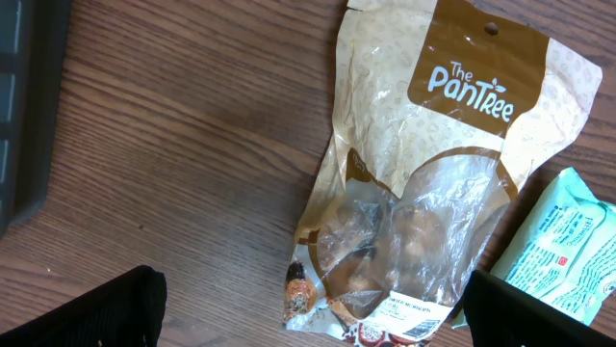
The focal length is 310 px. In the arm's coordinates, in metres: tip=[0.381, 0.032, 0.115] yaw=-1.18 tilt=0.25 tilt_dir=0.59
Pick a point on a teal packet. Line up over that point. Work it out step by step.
Teal packet: at (556, 261)
Where the gripper would land: (316, 190)
Gap right in the picture ≈ 0.147 m
Gap up in the picture ≈ -0.037 m
Picture right, in the arm's axes = (cos(yaw), sin(yaw)) = (cos(-1.18), sin(-1.18)) = (0.381, -0.925)
Picture up, in the arm's axes = (-sin(yaw), cos(yaw)) = (0.925, 0.381)
Move = gap right × picture right + gap up × picture up = 0.147 × (0.381, -0.925) + (-0.037) × (0.925, 0.381) = (0.022, -0.150) m
New position = tip + move = (0.381, 0.032) + (0.022, -0.150) = (0.403, -0.118) m
Distance to move = √(0.022² + (-0.150)²) = 0.152 m
Lined up already (within 0.02 m)? 0.152 ≥ 0.02, so no
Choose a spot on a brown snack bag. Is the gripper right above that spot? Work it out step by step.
Brown snack bag: at (465, 92)
Where the gripper would land: (316, 190)
Gap right in the picture ≈ 0.076 m
Gap up in the picture ≈ 0.061 m
Picture right, in the arm's axes = (cos(yaw), sin(yaw)) = (cos(-1.18), sin(-1.18)) = (0.381, -0.925)
Picture up, in the arm's axes = (-sin(yaw), cos(yaw)) = (0.925, 0.381)
Move = gap right × picture right + gap up × picture up = 0.076 × (0.381, -0.925) + 0.061 × (0.925, 0.381) = (0.085, -0.047) m
New position = tip + move = (0.381, 0.032) + (0.085, -0.047) = (0.466, -0.015) m
Distance to move = √(0.085² + (-0.047)²) = 0.097 m
Lined up (within 0.02 m)? 0.097 ≥ 0.02, so no
